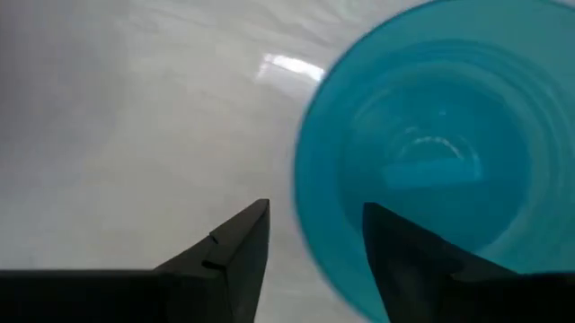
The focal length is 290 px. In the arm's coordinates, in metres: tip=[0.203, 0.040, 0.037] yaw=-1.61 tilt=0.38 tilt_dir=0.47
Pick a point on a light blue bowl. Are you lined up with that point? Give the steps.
Light blue bowl: pixel (444, 166)
Where the gripper would land: (321, 202)
Error right in the image ≈ 0.048 m
Error up in the image ≈ 0.017 m
Image right, in the arm's axes = (cos(yaw), sin(yaw)) = (cos(-1.61), sin(-1.61)) = (-0.039, -0.999)
Image up, in the arm's axes = (-sin(yaw), cos(yaw)) = (0.999, -0.039)
Move = error right × image right + error up × image up = 0.048 × (-0.039, -0.999) + 0.017 × (0.999, -0.039) = (0.015, -0.049) m
New position = tip + move = (0.203, 0.040) + (0.015, -0.049) = (0.218, -0.009) m
Length of the move = √(0.015² + (-0.049)²) = 0.051 m
Lined up (within 0.02 m)? 0.051 ≥ 0.02, so no
